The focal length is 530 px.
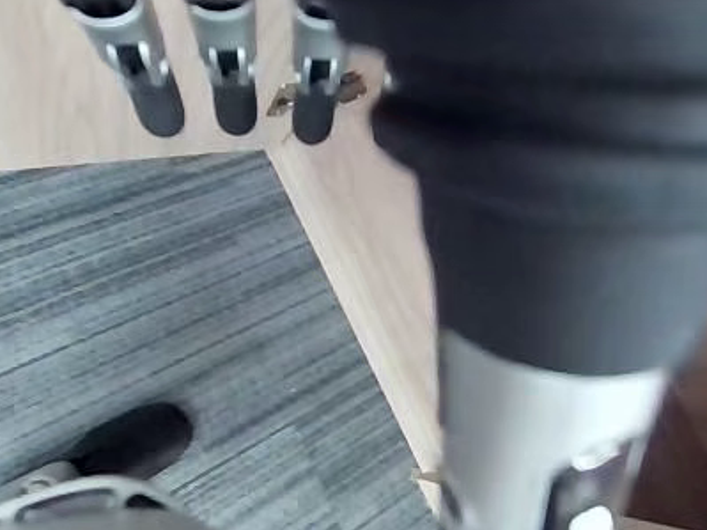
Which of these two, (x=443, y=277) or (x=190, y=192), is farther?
(x=190, y=192)

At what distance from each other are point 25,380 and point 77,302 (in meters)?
0.087

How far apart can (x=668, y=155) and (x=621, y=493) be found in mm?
42

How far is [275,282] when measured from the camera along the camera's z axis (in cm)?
63.0

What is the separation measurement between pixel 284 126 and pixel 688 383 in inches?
23.40

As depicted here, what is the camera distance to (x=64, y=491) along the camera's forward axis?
17.5cm

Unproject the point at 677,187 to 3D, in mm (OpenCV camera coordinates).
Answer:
(25, -6, 43)

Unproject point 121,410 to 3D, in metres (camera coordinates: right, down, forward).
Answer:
(-0.237, 0.147, 0.535)

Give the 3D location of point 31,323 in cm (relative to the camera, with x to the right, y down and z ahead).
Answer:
(-32.4, 5.8, 51.7)

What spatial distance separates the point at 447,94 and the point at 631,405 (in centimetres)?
3.5

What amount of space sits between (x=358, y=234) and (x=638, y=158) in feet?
1.875

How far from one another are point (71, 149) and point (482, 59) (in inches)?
20.51

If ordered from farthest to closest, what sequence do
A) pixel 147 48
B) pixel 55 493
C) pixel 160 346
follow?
1. pixel 160 346
2. pixel 55 493
3. pixel 147 48

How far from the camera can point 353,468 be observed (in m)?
0.623

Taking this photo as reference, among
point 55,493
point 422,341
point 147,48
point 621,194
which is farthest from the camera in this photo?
point 422,341

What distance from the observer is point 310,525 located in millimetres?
590

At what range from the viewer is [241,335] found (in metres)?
0.601

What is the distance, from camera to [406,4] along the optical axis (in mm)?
46

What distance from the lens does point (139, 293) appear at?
565mm

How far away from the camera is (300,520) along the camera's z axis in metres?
0.587

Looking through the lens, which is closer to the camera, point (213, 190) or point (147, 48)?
point (147, 48)

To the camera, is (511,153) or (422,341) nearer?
(511,153)

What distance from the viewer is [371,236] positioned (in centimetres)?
61.9
